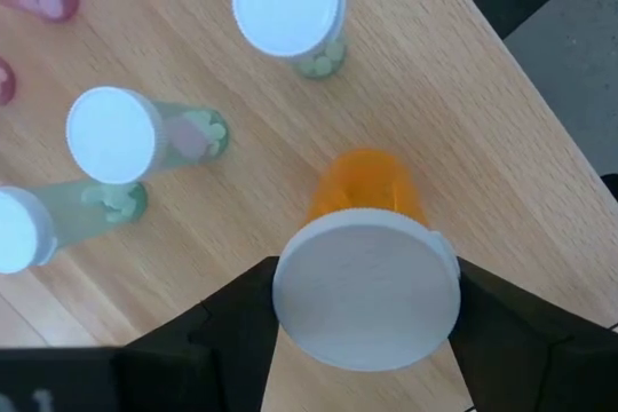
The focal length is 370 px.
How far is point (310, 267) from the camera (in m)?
0.087
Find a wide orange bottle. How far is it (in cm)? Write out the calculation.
Position in the image: (363, 246)
Endpoints: (301, 229), (458, 311)
Span in the image = √((458 - 301)² + (311 - 229)²) = 177 px
True span ≈ 4.2 cm
Distance from the camera = focal length × true span / span in the image = 370 × 4.2 / 177 = 8.8 cm
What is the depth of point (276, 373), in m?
0.184
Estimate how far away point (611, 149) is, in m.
1.101
